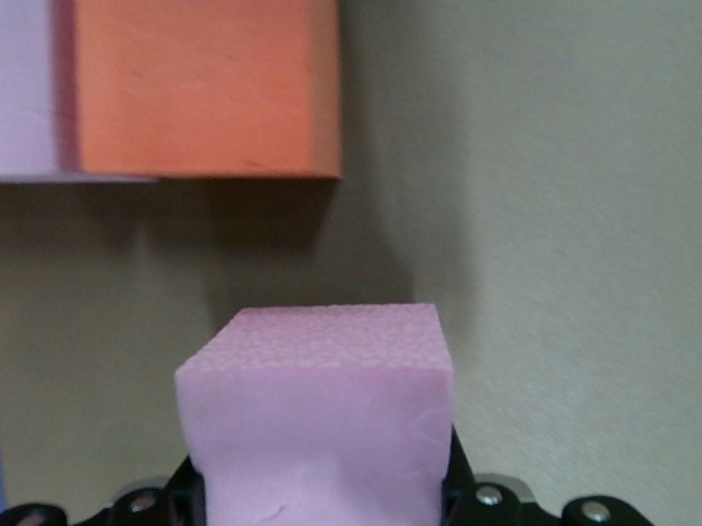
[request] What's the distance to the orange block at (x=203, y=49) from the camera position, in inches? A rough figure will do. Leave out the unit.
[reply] 5
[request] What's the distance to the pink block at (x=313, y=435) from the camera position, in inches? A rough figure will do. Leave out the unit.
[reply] 5
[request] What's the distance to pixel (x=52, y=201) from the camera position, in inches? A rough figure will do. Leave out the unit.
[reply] 8
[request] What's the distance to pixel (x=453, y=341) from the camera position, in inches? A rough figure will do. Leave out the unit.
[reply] 8
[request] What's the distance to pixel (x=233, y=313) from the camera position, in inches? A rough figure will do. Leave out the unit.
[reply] 8
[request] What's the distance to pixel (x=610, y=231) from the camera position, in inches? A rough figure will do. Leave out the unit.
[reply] 7
